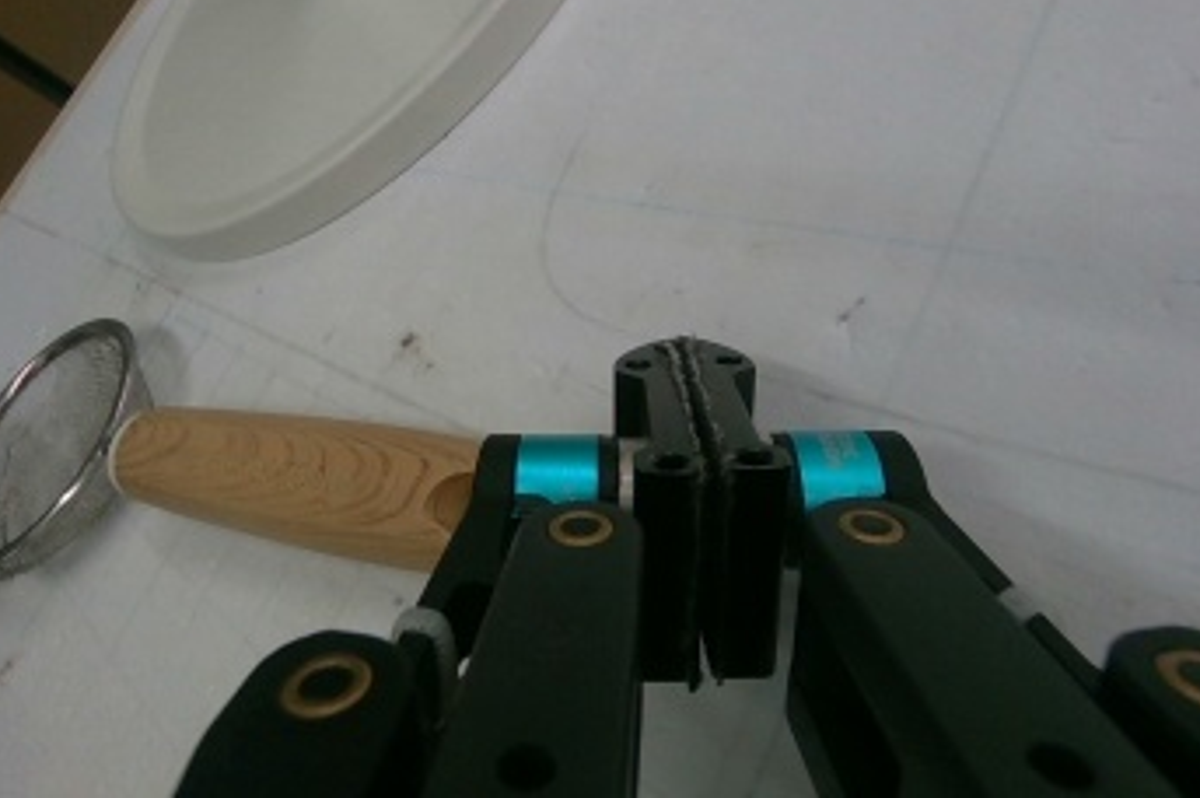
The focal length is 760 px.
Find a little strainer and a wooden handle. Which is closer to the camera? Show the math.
Little strainer: pixel (29, 495), depth ≈ 21.4 cm
Wooden handle: pixel (327, 484), depth ≈ 12.4 cm
Depths: 12.4 < 21.4
Closer to the camera: wooden handle
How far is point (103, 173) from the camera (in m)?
0.292
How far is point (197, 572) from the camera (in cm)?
16.0
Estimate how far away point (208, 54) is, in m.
0.254
